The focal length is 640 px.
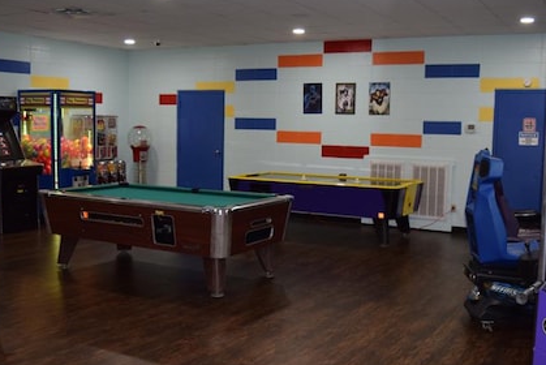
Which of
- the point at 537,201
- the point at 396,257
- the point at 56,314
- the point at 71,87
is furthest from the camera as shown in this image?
the point at 71,87

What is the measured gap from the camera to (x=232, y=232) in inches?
200

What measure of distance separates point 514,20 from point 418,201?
2437mm

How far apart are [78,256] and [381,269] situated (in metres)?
3.10

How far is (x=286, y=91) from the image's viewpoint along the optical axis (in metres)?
9.71

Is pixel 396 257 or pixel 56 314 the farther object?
pixel 396 257

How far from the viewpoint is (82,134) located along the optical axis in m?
9.14

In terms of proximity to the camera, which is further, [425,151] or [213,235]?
[425,151]

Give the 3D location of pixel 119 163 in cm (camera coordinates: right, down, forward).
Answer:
(-250, -31, 1045)

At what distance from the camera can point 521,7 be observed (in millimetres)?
6271

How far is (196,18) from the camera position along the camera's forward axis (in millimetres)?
7429

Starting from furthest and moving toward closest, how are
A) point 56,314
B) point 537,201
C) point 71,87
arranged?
point 71,87
point 537,201
point 56,314

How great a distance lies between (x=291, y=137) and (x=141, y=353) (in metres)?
6.12

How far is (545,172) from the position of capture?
3.07m

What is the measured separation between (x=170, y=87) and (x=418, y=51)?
424 cm

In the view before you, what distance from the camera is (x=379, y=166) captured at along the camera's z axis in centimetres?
907

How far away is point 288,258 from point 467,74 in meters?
3.68

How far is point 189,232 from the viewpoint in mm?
5126

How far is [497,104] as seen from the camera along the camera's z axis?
8.28 meters

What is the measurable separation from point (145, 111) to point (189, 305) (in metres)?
6.61

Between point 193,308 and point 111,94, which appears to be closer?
point 193,308

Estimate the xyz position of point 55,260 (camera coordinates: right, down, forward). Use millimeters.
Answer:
(-2201, 784, 6504)

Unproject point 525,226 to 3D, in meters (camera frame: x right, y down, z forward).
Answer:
(2.11, 0.36, 5.35)
